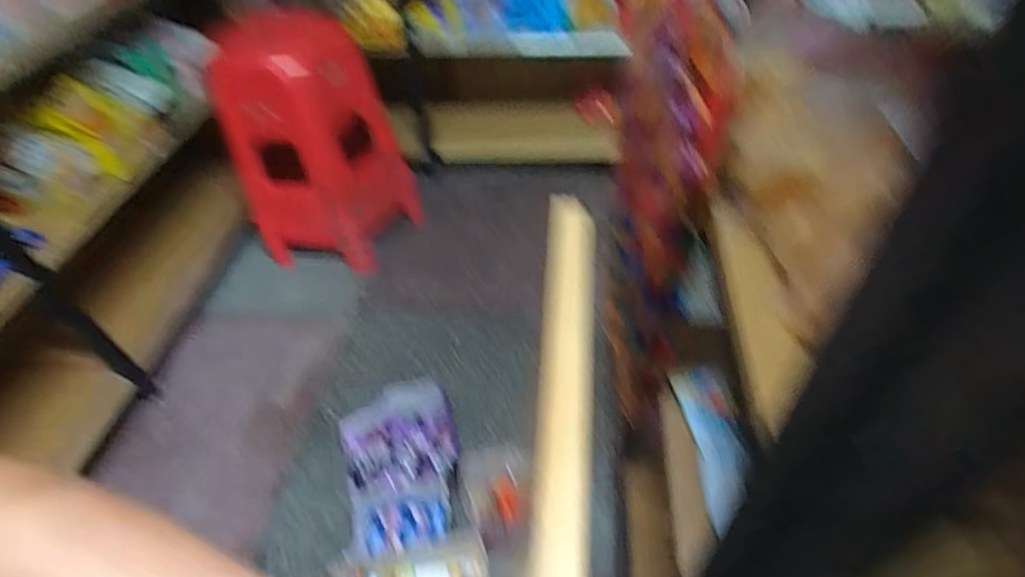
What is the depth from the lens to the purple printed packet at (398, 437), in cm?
115.7
